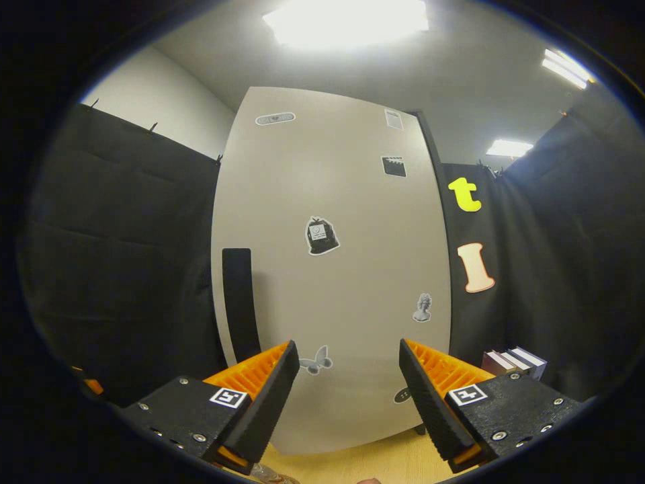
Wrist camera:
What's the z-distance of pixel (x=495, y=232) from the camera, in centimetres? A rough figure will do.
93 centimetres

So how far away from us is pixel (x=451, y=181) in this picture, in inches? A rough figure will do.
46 inches

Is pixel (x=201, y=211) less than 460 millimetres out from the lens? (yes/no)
no

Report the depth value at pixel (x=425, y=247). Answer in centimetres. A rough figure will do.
31 centimetres

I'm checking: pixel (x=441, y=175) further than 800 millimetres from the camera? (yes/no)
no

